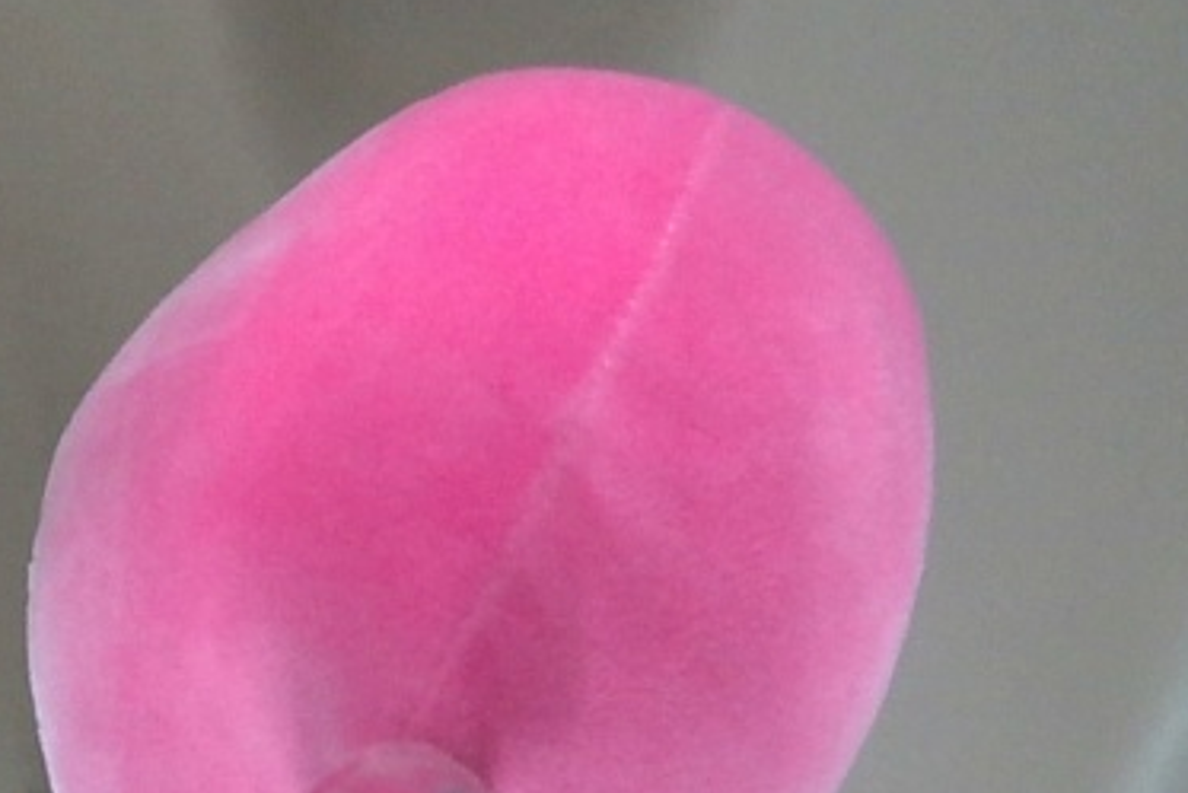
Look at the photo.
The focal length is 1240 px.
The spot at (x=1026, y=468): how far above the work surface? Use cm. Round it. approximately 0 cm
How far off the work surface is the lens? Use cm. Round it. approximately 40 cm
